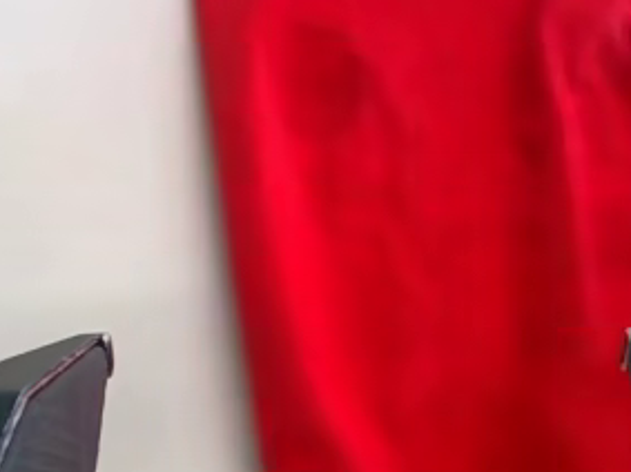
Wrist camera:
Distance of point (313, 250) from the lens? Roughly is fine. ~201mm
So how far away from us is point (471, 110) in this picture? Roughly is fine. ~248mm
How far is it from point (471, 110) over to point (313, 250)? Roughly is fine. ~74mm
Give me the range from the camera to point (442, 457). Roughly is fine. ~169mm
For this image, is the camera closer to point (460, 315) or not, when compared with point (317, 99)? yes
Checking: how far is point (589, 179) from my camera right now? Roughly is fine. ~229mm
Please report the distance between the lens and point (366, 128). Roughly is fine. ~230mm
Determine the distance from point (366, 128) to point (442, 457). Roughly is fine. ~94mm
